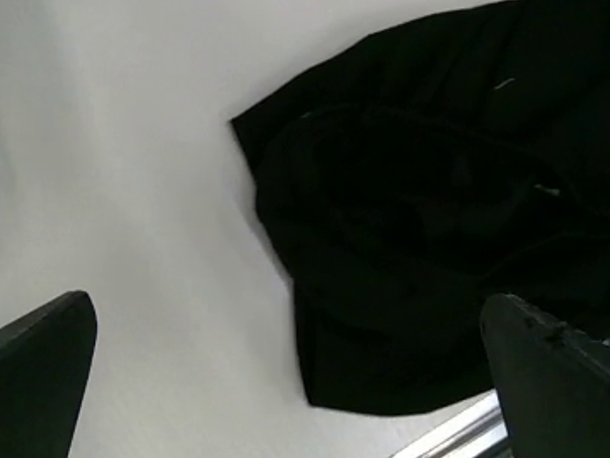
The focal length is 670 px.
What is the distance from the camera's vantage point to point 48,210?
35.6 cm

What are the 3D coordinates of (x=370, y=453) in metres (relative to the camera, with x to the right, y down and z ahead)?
(0.035, 0.121, 0.358)

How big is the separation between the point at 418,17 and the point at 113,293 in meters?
0.23

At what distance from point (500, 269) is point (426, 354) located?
0.06 metres

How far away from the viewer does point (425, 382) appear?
1.138 feet

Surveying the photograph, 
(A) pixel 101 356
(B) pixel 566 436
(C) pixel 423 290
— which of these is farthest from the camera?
(A) pixel 101 356

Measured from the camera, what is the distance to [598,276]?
13.02 inches

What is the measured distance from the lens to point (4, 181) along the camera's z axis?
1.168 ft

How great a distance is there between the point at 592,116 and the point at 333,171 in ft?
0.45

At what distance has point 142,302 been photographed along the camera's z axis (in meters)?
0.36

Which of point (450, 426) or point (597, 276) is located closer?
point (597, 276)

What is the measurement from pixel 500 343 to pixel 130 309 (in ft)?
0.82

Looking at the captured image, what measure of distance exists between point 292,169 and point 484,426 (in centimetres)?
17.7

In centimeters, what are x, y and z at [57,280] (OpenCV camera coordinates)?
(-13.2, 2.7, 35.3)

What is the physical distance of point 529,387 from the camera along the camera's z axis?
0.13m

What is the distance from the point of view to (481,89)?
14.01 inches

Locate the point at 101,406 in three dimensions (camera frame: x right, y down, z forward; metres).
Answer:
(-0.107, 0.093, 0.348)

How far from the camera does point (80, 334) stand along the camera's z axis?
14.3 cm

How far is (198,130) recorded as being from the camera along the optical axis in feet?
1.21

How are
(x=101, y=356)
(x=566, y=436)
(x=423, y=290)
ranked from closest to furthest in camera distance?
(x=566, y=436) < (x=423, y=290) < (x=101, y=356)

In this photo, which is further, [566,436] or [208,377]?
[208,377]

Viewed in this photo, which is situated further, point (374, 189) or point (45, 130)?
point (45, 130)

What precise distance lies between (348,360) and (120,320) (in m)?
0.12
